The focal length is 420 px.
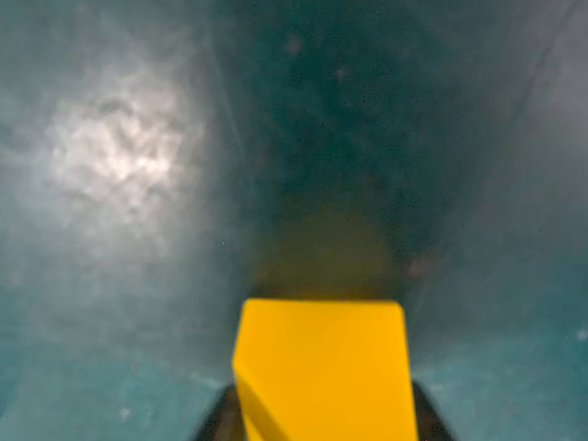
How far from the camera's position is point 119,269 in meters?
0.09

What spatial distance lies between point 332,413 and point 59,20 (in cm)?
7.3

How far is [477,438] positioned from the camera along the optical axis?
4.97 inches

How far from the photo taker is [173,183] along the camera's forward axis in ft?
0.25

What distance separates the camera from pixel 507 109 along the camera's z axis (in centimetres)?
6.7

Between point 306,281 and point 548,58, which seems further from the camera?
point 306,281

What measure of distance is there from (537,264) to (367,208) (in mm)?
39

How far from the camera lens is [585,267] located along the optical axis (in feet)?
0.29

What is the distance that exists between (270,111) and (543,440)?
0.12 metres

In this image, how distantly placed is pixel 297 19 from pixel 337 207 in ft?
0.11

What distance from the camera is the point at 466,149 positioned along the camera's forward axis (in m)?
0.07

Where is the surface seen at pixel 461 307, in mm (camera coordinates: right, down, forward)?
(37, 18, 94)

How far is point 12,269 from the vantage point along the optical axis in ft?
0.29

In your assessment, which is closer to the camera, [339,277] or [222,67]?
[222,67]

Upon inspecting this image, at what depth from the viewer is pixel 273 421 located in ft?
0.26

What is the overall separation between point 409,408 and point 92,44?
76 mm

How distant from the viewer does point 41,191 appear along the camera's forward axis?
0.250 feet

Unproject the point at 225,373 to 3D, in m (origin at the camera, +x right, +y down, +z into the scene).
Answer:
(-0.016, 0.034, 0.108)

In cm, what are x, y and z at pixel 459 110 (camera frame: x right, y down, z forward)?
(2.7, -1.7, 6.7)

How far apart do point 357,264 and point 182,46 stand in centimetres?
5.0

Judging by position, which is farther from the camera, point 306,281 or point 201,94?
point 306,281
